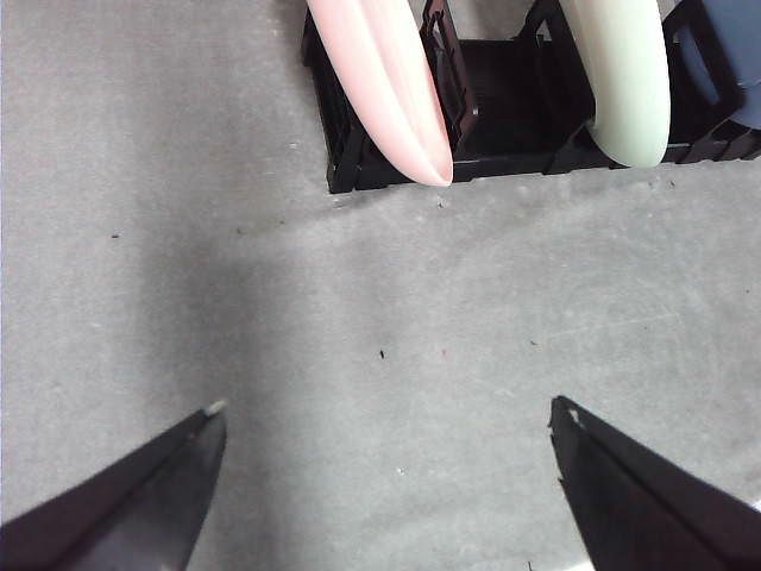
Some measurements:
[request] How far does the black rack seen at (516,100) sit from the gripper fingertips?
[reply] 36.5 centimetres.
